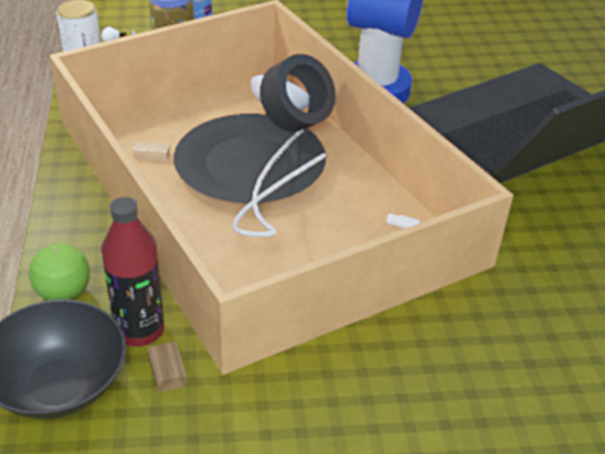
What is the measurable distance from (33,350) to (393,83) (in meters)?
0.746

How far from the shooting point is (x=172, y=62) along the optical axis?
140.8cm

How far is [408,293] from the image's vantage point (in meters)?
1.083

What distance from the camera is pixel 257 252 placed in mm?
1145

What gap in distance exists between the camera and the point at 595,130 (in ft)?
4.198

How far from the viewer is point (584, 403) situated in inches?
38.64

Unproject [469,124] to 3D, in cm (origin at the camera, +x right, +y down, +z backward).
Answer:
(26.3, -16.2, -137.9)

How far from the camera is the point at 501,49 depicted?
159.4 cm

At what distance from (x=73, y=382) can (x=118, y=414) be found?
0.232 ft

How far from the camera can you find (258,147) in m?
1.323

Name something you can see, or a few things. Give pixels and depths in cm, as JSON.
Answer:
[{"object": "block", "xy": [151, 151], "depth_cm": 128.5}, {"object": "laptop", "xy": [566, 131], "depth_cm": 120.2}]

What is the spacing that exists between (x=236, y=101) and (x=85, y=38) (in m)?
0.277

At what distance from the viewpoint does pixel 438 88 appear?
1.484 meters

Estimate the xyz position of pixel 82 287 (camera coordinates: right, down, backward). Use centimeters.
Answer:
(-27.5, 7.5, -104.2)
